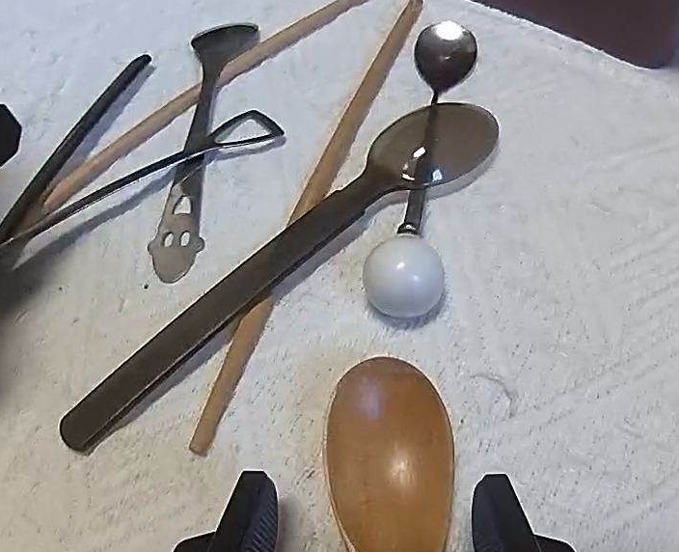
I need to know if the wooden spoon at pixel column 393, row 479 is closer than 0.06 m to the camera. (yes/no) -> No.
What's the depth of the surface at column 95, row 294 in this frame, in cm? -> 17.4 cm from the camera.
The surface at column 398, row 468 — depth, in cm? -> The camera is 12.6 cm from the surface at column 398, row 468.
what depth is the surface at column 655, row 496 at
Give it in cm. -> It's roughly 12.8 cm from the lens.
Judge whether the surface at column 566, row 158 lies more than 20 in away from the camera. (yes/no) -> No.
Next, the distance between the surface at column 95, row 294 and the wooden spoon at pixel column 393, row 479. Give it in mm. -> Close to 108 mm.
